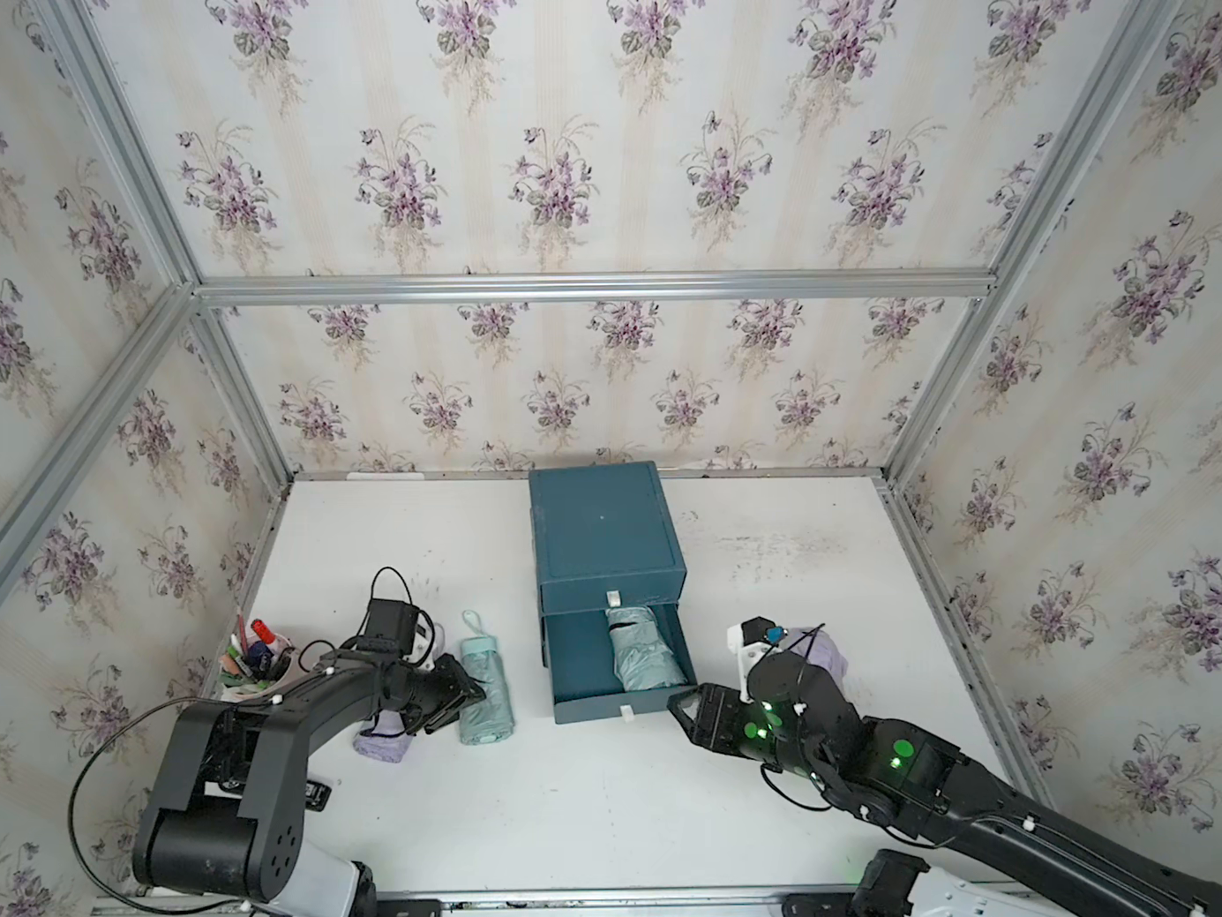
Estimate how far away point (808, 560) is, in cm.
111.7
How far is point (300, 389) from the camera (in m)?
1.127
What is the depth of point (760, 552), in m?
1.119
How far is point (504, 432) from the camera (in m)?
1.200
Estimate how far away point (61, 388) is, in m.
0.736
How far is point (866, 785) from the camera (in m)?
0.532
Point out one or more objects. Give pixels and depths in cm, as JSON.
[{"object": "cup of coloured pens", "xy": [251, 649], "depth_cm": 87.9}]
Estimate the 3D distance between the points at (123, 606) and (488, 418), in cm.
63.3
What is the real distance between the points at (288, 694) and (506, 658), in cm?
46.1
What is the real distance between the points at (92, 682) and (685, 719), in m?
0.710
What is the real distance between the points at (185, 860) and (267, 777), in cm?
7.0
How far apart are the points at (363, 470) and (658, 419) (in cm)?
57.5
